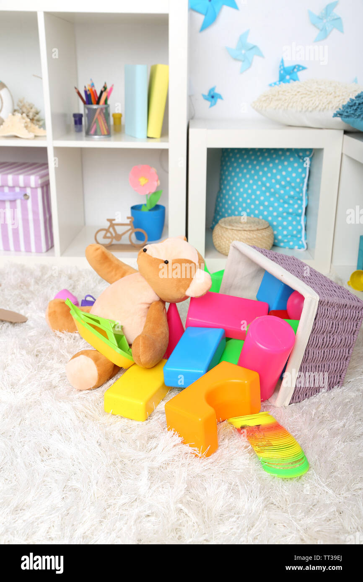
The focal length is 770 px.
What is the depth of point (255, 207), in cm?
220.6
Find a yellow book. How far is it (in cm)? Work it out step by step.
Position in the image: (156, 98)
Edge pixels: (153, 137), (160, 64)
Size in pixels = √((160 − 153)² + (137 − 64)²) = 73 px
Real size ≈ 19.7 cm
Distance from the camera = focal length × real size / size in pixels = 770 × 19.7 / 73 = 207.8 cm
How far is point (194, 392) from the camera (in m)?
1.363
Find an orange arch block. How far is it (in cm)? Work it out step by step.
Position in the image: (213, 404)
Edge pixels: (175, 431), (255, 372)
Size in pixels = √((255 − 175)² + (431 − 372)²) = 99 px
Real size ≈ 17.9 cm
Distance from the camera = focal length × real size / size in pixels = 770 × 17.9 / 99 = 139.2 cm
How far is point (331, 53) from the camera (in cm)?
221.6
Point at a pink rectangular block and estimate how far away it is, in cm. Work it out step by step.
Position in the image: (225, 313)
Edge pixels: (187, 312), (266, 314)
Size in pixels = √((266 − 187)² + (314 − 312)²) = 79 px
Real size ≈ 16.1 cm
Distance from the camera = focal length × real size / size in pixels = 770 × 16.1 / 79 = 156.9 cm
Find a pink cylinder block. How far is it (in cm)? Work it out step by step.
Position in the image: (267, 350)
Edge pixels: (261, 401), (271, 315)
Size in pixels = √((271 − 261)² + (401 − 315)²) = 87 px
Real size ≈ 15.9 cm
Distance from the camera = focal length × real size / size in pixels = 770 × 15.9 / 87 = 140.7 cm
